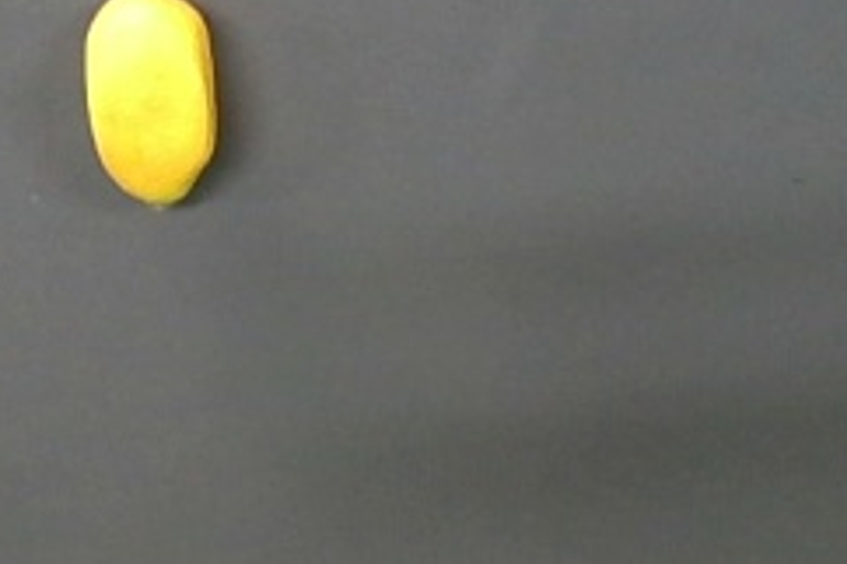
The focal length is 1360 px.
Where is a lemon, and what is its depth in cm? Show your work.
Pixel: (152, 99)
Edges: (85, 98), (218, 98)
Size in pixels = 218 - 85 = 133 px
True size ≈ 5.2 cm
Depth = focal length × true size / size in pixels = 1360 × 5.2 / 133 = 53.2 cm
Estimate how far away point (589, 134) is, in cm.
57.6
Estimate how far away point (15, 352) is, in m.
0.607
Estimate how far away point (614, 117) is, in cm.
57.4
